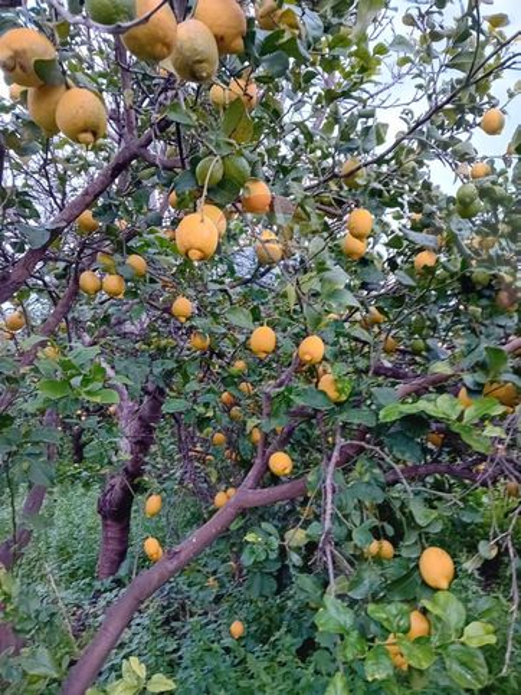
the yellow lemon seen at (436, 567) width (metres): 0.06
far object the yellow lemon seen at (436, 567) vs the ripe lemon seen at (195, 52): yellow lemon
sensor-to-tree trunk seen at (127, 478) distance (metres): 3.93
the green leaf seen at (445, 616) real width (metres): 0.05
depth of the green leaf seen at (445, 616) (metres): 1.51
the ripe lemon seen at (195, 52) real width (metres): 0.07
